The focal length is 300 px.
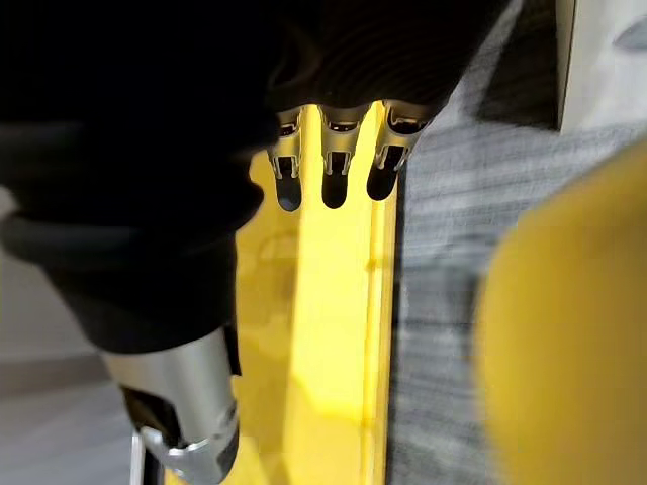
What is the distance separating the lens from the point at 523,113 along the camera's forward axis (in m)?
0.507

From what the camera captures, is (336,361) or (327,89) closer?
(327,89)

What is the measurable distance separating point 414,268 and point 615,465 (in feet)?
1.899

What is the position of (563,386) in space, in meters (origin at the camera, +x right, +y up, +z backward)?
(0.066, -0.035, -0.081)

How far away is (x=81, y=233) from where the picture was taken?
0.048m

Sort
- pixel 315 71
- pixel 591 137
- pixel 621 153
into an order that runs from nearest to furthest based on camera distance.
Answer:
pixel 315 71 → pixel 621 153 → pixel 591 137

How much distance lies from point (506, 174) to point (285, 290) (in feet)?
1.407

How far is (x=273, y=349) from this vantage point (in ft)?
1.783

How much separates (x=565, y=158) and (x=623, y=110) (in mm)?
86

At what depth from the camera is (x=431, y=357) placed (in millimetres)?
602

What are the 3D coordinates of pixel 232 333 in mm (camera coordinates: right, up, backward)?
(-21, -20, -77)

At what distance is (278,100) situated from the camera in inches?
2.60

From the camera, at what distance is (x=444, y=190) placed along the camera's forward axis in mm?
599

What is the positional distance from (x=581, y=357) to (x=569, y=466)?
1.10 inches

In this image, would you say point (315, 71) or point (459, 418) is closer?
point (315, 71)

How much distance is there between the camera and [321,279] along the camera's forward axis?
0.505 m

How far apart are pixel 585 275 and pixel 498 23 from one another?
672 millimetres

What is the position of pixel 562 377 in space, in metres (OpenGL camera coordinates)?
(0.066, -0.033, -0.081)

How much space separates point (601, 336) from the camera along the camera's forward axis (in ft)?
0.253

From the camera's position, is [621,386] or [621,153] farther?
[621,153]

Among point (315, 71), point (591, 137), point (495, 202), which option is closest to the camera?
point (315, 71)

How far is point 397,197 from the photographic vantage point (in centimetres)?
66.0
